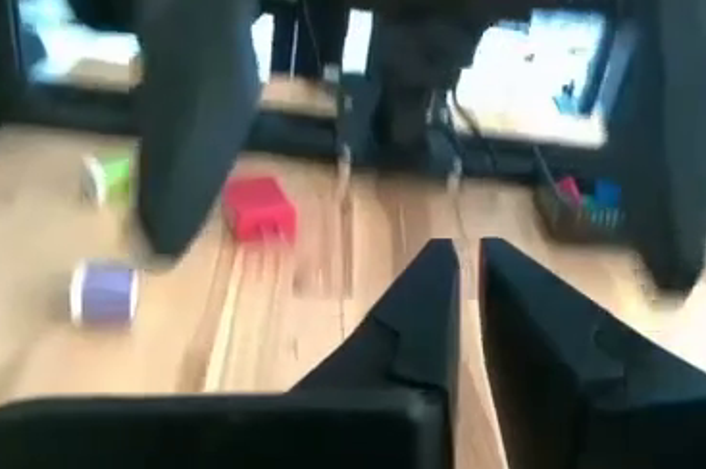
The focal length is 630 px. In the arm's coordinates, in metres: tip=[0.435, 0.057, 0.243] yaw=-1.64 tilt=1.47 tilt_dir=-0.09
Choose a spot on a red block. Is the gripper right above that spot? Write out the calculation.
Red block: at (256, 210)
Spot straight below the gripper: below the image
Error right in the image ≈ -0.105 m
Error up in the image ≈ 0.320 m
Image right, in the arm's axes = (cos(yaw), sin(yaw)) = (cos(-1.64), sin(-1.64)) = (-0.069, -0.998)
Image up, in the arm's axes = (-sin(yaw), cos(yaw)) = (0.998, -0.069)
Move = error right × image right + error up × image up = -0.105 × (-0.069, -0.998) + 0.320 × (0.998, -0.069) = (0.327, 0.083) m
Goal = tip + move = (0.435, 0.057) + (0.327, 0.083) = (0.762, 0.140) m
Length of the move = √(0.327² + 0.083²) = 0.337 m
Lined up (within 0.02 m)? 0.337 ≥ 0.02, so no
